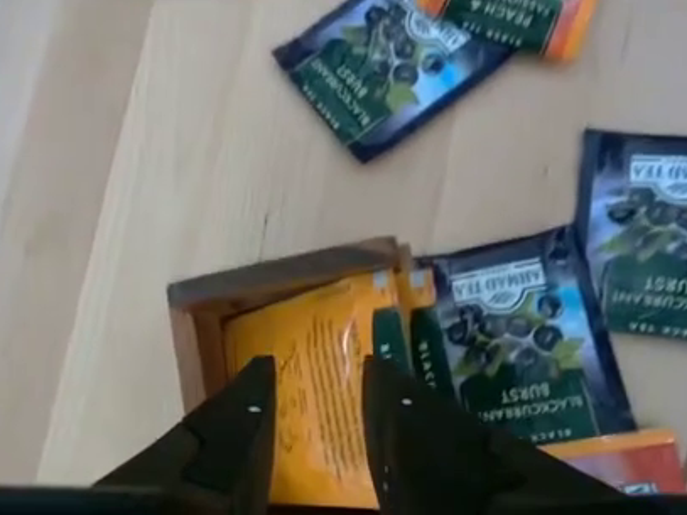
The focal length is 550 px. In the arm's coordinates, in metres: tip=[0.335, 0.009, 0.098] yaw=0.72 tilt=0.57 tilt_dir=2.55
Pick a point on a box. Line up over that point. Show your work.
Box: at (215, 298)
Where the gripper would land: (335, 391)
Offset right in the image ≈ -0.034 m
Offset up in the image ≈ 0.028 m
Image right, in the arm's axes = (cos(yaw), sin(yaw)) = (cos(0.72), sin(0.72)) = (0.752, 0.659)
Image up, in the arm's axes = (-sin(yaw), cos(yaw)) = (-0.659, 0.752)
Move = offset right × image right + offset up × image up = -0.034 × (0.752, 0.659) + 0.028 × (-0.659, 0.752) = (-0.044, -0.001) m
Goal = tip + move = (0.335, 0.009) + (-0.044, -0.001) = (0.291, 0.008) m
Length of the move = √((-0.044)² + (-0.001)²) = 0.044 m
Lined up before moving (within 0.02 m)? 0.044 ≥ 0.02, so no
